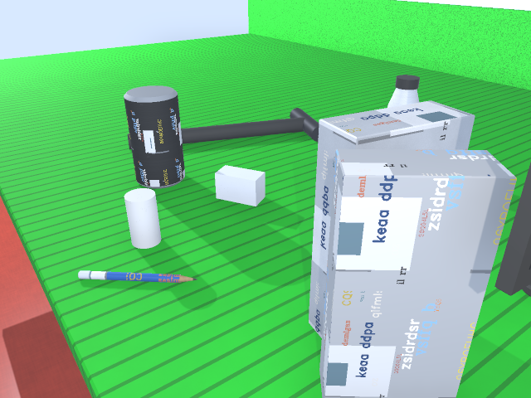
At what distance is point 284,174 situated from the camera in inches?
25.22

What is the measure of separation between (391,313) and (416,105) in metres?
0.150

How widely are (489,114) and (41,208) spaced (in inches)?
31.61

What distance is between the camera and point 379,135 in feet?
0.894

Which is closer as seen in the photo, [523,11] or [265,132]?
[265,132]

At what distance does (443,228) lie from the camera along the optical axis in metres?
0.234

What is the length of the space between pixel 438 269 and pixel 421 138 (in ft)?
0.289

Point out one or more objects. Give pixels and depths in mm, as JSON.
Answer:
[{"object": "box", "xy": [408, 268], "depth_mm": 246}, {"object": "can", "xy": [155, 135], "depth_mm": 564}]

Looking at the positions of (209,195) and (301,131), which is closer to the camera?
(209,195)

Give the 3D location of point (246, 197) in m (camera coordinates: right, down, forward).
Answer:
(-0.023, -0.002, 0.557)

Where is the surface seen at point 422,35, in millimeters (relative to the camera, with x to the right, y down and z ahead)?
(426, -444, 1234)

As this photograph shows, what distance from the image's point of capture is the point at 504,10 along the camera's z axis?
3.437ft

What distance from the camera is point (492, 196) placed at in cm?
22.5

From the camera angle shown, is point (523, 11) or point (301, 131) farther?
point (523, 11)

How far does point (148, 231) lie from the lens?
469mm

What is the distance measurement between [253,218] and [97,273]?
184 mm

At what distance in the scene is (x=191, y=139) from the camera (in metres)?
0.736

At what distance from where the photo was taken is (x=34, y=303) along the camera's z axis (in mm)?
1410
